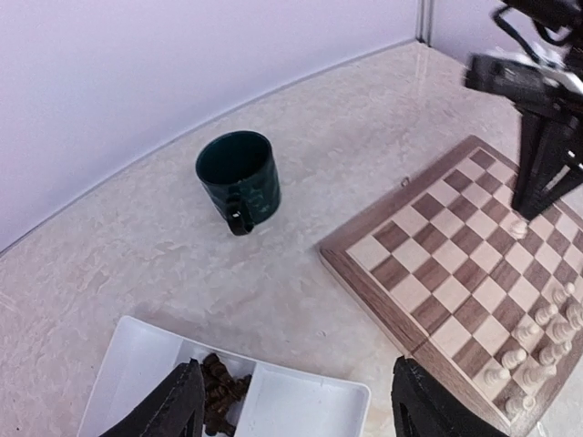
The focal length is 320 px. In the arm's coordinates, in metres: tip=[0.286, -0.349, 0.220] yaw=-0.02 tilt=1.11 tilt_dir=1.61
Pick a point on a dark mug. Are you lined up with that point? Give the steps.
Dark mug: at (235, 166)
Where the gripper would land, going straight down: (325, 410)
Error right in the picture: about -0.093 m
Error up in the picture: about 0.281 m
Picture right, in the arm's axes = (cos(yaw), sin(yaw)) = (cos(-0.02), sin(-0.02)) = (1.000, -0.020)
Picture up, in the arm's axes = (-sin(yaw), cos(yaw)) = (0.020, 1.000)
Move = error right * picture right + error up * picture up = -0.093 * (1.000, -0.020) + 0.281 * (0.020, 1.000) = (-0.087, 0.283) m
New position = tip + move = (0.286, -0.349) + (-0.087, 0.283) = (0.199, -0.066) m
Distance to move = sqrt((-0.087)^2 + 0.283^2) = 0.296 m
Lined up (within 0.02 m)? 0.296 >= 0.02, so no
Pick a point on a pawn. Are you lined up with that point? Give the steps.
Pawn: at (543, 316)
Where the gripper would land, going straight down: (325, 410)
Error right in the picture: about 0.224 m
Error up in the picture: about 0.048 m
Picture right, in the arm's axes = (cos(yaw), sin(yaw)) = (cos(-0.02), sin(-0.02)) = (1.000, -0.020)
Picture up, in the arm's axes = (-sin(yaw), cos(yaw)) = (0.020, 1.000)
Move = error right * picture right + error up * picture up = 0.224 * (1.000, -0.020) + 0.048 * (0.020, 1.000) = (0.225, 0.044) m
New position = tip + move = (0.286, -0.349) + (0.225, 0.044) = (0.511, -0.305) m
Distance to move = sqrt(0.225^2 + 0.044^2) = 0.229 m
Lined up (within 0.02 m)? 0.229 >= 0.02, so no
